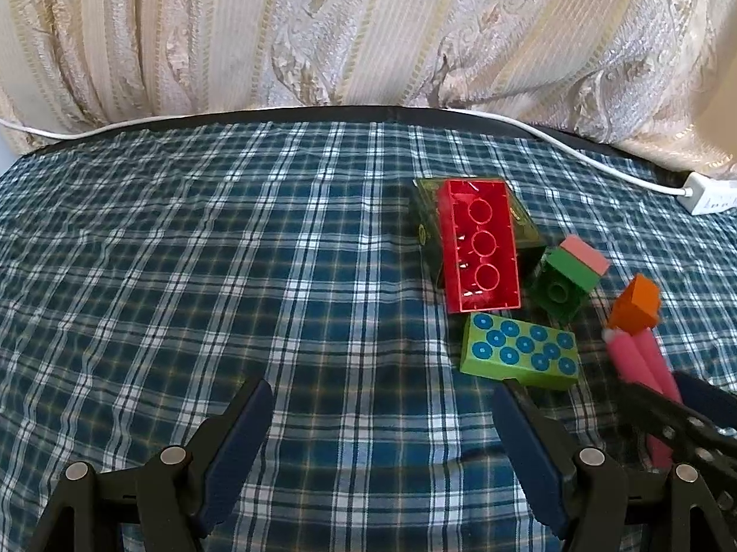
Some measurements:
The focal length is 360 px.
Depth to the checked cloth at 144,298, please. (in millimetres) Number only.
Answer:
187
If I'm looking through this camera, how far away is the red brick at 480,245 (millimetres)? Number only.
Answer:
168
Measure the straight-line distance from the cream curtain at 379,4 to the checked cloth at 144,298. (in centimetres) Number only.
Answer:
32.8
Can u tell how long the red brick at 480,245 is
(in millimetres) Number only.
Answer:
64
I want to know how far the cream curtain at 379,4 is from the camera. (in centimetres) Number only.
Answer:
27.6
